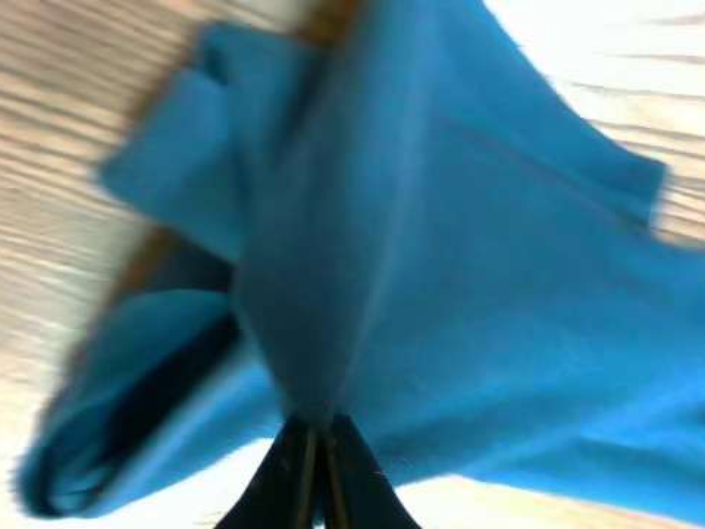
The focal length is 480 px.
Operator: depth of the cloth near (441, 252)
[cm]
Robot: The range from the camera to the cloth near (441, 252) is 20 centimetres.
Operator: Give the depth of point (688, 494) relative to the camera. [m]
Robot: The camera sees point (688, 494) at a depth of 0.28 metres.
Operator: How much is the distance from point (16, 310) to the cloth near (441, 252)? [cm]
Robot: The real-world distance between point (16, 310) and the cloth near (441, 252) is approximately 18 centimetres.
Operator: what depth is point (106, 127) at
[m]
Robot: The range from the camera to point (106, 127) is 0.17 metres.
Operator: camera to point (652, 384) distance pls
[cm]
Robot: Measured from the camera, point (652, 384) is 24 centimetres away.
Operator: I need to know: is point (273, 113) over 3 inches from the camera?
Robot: yes
